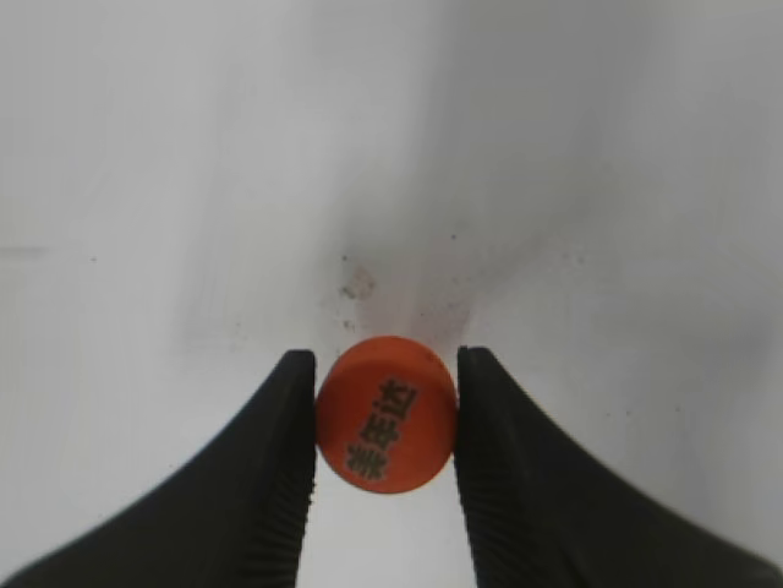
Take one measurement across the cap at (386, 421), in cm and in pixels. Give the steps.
Physical size ≈ 2.9 cm
Opposite edges: (386, 336), (386, 494)
Apparent size = 494 - 336 = 158 px
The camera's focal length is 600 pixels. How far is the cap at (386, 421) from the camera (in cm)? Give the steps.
Depth = focal length × physical size / apparent size = 600 × 2.9 / 158 = 11.0 cm
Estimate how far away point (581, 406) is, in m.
0.148
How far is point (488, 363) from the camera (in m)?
0.110
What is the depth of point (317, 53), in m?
0.143
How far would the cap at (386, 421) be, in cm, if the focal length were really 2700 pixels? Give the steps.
Depth = focal length × physical size / apparent size = 2700 × 2.9 / 158 = 49.6 cm
